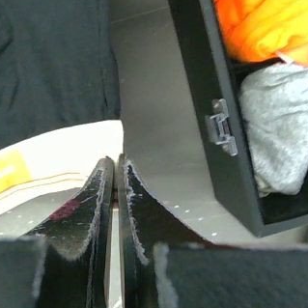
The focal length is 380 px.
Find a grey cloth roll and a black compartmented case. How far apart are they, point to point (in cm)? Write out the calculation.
Grey cloth roll: at (286, 124), depth ≈ 24.0 cm
Black compartmented case: at (184, 27), depth ≈ 24.2 cm
Offset in the image plane ≈ 9.0 cm
Depth offset = 24.2 - 24.0 = 0.2 cm
Straight-line distance = √(offset in the image plane² + depth offset²) = √(9.0² + 0.2²) = 9.0 cm
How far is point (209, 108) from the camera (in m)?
0.233
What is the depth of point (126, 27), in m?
0.269
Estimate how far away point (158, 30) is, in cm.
27.0
